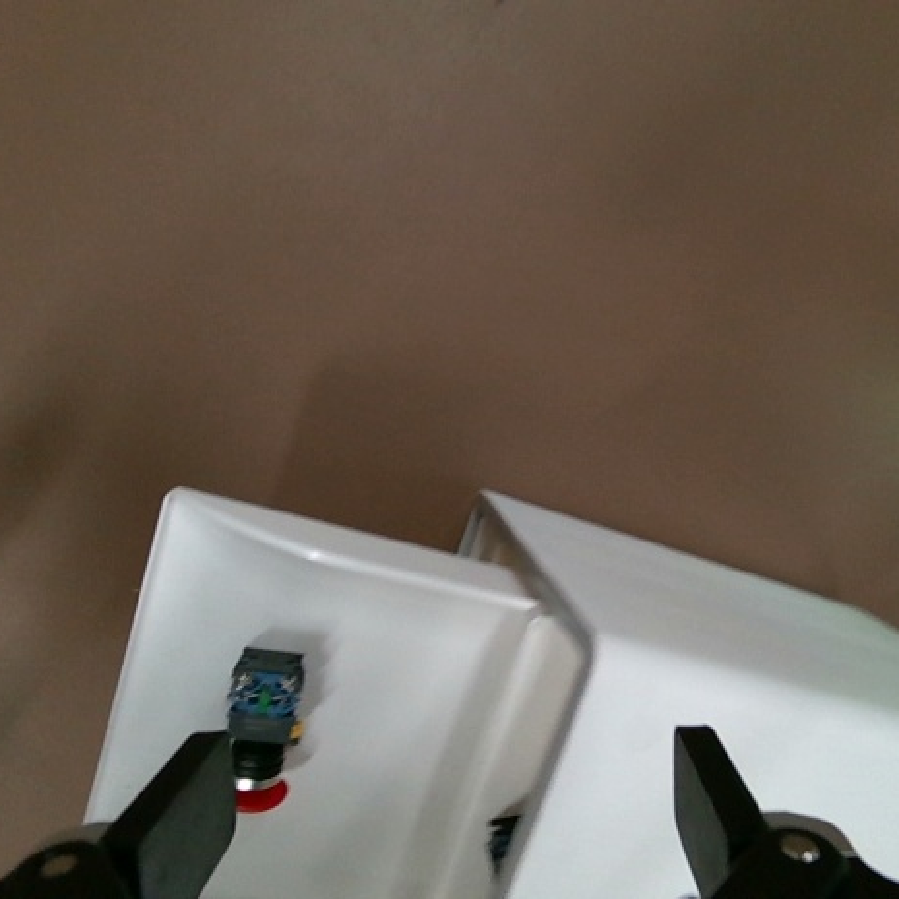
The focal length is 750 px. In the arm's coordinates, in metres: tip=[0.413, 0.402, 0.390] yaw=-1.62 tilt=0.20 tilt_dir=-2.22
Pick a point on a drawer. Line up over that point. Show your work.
Drawer: at (188, 582)
Spot straight below the gripper: (393, 428)
Gap right in the image ≈ -0.111 m
Gap up in the image ≈ -0.044 m
Image right, in the arm's axes = (cos(yaw), sin(yaw)) = (cos(-1.62), sin(-1.62)) = (-0.049, -0.999)
Image up, in the arm's axes = (-sin(yaw), cos(yaw)) = (0.999, -0.049)
Move = gap right × image right + gap up × image up = -0.111 × (-0.049, -0.999) + (-0.044) × (0.999, -0.049) = (-0.039, 0.113) m
Goal = tip + move = (0.413, 0.402) + (-0.039, 0.113) = (0.374, 0.515) m
Length of the move = √((-0.039)² + 0.113²) = 0.120 m
Lined up before moving (within 0.02 m)? 0.120 ≥ 0.02, so no
